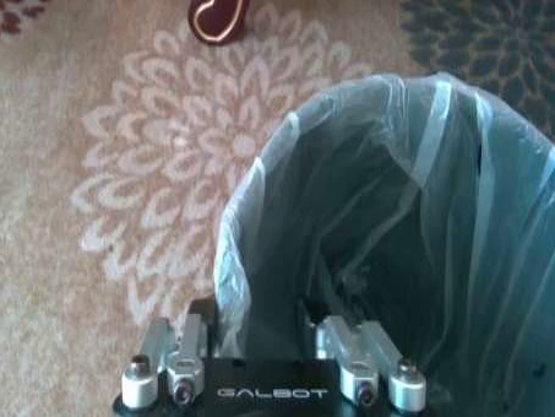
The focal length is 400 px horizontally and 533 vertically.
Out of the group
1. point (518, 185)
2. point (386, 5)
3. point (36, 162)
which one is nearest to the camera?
point (518, 185)

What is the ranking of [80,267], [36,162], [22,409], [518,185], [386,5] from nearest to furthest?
[518,185], [22,409], [80,267], [36,162], [386,5]

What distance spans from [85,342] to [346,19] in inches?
21.92

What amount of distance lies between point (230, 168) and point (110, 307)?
0.692 feet

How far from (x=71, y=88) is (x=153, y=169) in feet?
0.615

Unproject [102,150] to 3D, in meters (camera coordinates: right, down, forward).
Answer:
(-0.258, -0.065, 0.563)

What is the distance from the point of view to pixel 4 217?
508mm

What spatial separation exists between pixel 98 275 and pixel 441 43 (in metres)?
0.599

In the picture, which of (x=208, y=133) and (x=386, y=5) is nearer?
(x=208, y=133)

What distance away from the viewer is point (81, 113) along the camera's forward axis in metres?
0.585

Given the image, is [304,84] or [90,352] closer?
[90,352]

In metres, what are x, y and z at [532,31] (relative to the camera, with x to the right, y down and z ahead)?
(0.430, -0.226, 0.704)

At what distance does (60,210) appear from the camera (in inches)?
20.48

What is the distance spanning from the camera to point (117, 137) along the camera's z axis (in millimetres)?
572

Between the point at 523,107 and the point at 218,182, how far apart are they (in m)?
0.470

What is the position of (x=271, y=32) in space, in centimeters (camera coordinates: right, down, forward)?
(-1.1, -22.7, 67.4)

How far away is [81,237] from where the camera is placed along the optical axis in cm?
50.9

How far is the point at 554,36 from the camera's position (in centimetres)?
70.1

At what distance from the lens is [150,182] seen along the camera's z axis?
1.799 feet

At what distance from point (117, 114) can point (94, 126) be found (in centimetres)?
3.6

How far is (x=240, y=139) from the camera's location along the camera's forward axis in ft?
1.926

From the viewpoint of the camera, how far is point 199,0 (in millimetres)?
619
